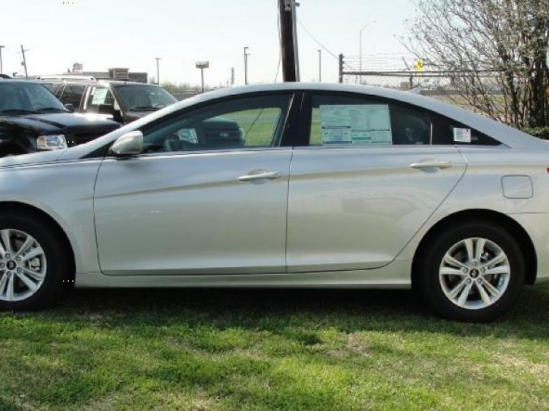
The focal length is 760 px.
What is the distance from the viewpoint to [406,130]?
5.16 meters

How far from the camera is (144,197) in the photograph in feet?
16.1

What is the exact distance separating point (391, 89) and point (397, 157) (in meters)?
0.59

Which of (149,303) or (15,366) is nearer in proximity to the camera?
(15,366)

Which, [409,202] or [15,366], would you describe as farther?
[409,202]

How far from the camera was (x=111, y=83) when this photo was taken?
14368mm

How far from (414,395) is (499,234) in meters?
1.62

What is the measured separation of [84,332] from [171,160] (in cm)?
125

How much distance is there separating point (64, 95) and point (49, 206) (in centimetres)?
1040

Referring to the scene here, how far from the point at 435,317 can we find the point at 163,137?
219 cm

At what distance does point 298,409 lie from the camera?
353 centimetres

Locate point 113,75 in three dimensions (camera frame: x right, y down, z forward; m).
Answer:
(-5.45, -4.41, 25.70)

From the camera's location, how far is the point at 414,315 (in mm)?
5171

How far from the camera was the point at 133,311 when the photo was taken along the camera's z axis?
5.11 metres

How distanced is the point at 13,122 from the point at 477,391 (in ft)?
25.6

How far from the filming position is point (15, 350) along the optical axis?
13.9 ft

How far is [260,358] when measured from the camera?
423 centimetres

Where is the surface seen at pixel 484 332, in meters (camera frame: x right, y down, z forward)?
(1.33, 0.81, 4.83)

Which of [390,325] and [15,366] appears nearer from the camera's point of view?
[15,366]

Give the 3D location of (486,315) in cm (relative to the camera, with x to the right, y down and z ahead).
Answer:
(138, 72, 498)

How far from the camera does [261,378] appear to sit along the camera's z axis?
3920mm
